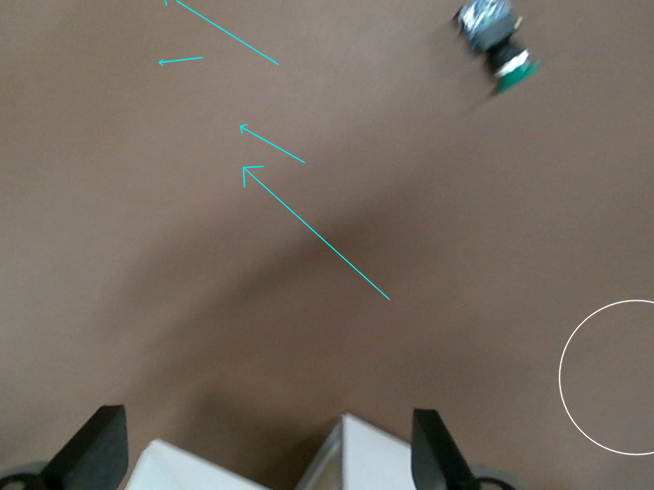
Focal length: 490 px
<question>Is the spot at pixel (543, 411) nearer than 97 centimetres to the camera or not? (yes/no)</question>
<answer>yes</answer>
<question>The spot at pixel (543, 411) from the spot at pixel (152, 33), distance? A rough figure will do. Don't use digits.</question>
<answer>fifty-five centimetres</answer>
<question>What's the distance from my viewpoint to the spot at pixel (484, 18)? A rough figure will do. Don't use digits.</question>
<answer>forty centimetres</answer>
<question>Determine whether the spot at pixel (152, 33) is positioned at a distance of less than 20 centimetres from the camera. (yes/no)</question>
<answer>no</answer>
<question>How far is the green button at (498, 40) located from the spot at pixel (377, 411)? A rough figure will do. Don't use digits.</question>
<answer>thirty-nine centimetres</answer>
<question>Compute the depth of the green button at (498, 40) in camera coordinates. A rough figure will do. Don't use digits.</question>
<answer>forty-one centimetres</answer>
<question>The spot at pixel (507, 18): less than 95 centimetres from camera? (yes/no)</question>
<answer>yes</answer>
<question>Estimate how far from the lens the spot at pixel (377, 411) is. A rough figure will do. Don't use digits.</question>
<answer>fifty-four centimetres</answer>
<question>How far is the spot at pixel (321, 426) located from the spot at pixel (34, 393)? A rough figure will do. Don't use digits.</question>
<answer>thirty-three centimetres</answer>
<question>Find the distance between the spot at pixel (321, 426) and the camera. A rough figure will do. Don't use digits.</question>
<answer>fifty-four centimetres</answer>
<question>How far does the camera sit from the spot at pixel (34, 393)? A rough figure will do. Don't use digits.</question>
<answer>fifty-four centimetres</answer>
